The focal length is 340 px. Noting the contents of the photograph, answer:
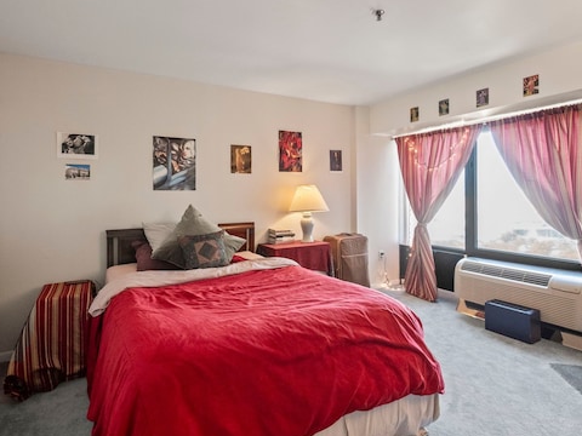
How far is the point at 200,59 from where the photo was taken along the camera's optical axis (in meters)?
2.93

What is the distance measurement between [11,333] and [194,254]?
1707mm

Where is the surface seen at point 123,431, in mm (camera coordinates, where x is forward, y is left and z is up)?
(1262, 610, -766)

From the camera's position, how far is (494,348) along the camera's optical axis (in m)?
3.21

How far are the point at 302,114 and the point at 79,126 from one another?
253cm

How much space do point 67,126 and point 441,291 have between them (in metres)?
4.70

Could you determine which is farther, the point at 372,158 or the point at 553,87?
the point at 372,158

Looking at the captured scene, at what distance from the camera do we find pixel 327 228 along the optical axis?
464 centimetres

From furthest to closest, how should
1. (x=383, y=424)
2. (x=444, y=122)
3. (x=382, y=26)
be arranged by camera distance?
(x=444, y=122)
(x=382, y=26)
(x=383, y=424)

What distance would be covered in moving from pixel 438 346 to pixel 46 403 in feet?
10.1

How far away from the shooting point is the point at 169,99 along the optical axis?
340cm

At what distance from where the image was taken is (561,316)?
10.6 feet

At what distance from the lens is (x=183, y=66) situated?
3060 millimetres

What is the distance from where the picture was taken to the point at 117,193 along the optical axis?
321 centimetres

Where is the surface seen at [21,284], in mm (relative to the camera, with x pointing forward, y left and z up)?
(2847, 2320, -559)

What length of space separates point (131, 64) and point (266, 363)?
2894mm

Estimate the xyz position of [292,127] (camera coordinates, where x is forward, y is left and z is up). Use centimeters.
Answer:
(424, -1, 116)

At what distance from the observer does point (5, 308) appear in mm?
2808

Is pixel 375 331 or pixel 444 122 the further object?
pixel 444 122

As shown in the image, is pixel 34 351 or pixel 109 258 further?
pixel 109 258

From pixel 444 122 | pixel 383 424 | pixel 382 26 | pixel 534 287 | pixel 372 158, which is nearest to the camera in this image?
pixel 383 424

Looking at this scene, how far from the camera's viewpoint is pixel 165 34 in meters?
2.42

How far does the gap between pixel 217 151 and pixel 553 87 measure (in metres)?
3.18
